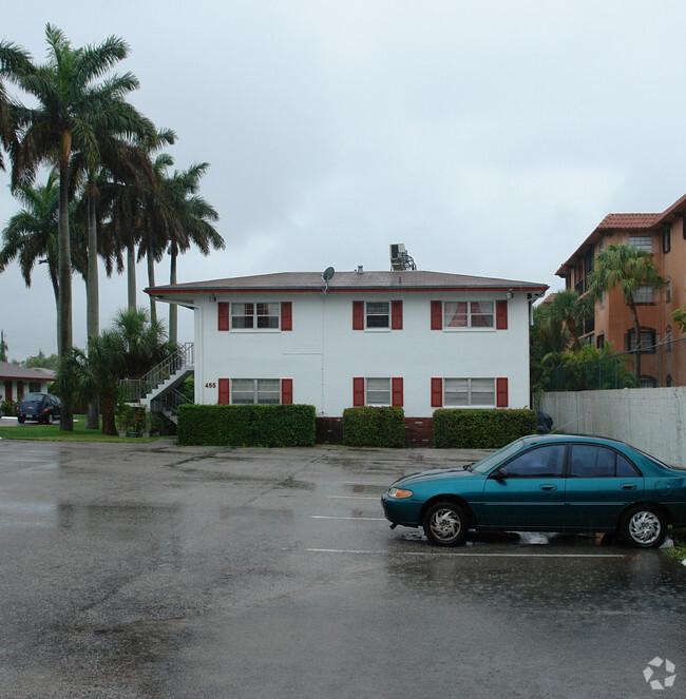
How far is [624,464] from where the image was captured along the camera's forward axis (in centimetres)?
910

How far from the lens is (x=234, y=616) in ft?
20.4

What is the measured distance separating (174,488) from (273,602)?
8.11 m

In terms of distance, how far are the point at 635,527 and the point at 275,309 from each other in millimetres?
20168

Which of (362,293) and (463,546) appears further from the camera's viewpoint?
(362,293)

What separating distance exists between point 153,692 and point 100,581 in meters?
2.95

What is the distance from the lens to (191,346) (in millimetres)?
28812

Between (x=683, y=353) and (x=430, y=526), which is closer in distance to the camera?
(x=430, y=526)

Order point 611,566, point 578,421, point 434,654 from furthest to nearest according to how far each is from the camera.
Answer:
point 578,421
point 611,566
point 434,654

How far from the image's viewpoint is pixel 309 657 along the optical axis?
5234 millimetres

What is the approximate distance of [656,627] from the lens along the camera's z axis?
5.90 metres

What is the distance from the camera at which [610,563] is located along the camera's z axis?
8.23m

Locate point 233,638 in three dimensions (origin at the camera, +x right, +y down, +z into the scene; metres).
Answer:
(-0.87, 2.30, 5.65)

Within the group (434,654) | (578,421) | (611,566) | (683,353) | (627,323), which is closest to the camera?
(434,654)

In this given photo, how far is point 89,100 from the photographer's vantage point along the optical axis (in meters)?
30.9

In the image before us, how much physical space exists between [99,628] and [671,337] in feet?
113

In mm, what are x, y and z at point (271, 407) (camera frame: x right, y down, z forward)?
(-2578, 2101, 25750)

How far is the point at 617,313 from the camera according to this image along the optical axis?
38969mm

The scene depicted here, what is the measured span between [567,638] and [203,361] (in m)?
23.2

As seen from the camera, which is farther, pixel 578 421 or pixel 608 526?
pixel 578 421

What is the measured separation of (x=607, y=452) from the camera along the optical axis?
9.20 metres

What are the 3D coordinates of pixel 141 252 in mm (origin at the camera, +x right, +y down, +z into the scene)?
(-11621, -5612, 41125)

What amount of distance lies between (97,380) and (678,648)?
2502 centimetres
